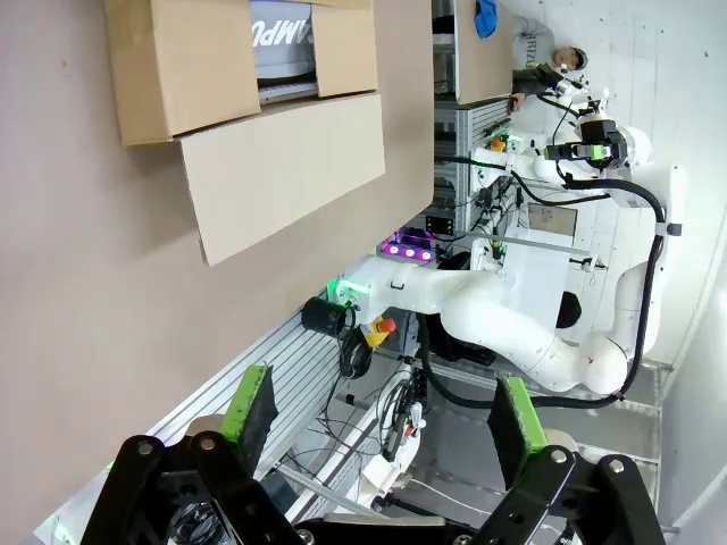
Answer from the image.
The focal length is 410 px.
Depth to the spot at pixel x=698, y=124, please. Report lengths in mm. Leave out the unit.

2111

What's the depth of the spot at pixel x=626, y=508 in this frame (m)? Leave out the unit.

0.072

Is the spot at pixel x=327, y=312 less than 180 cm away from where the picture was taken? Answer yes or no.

yes

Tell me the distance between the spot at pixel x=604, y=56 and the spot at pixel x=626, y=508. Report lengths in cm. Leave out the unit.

323.1

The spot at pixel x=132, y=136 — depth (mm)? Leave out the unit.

337

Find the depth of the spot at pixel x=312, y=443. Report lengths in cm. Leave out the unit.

107.3

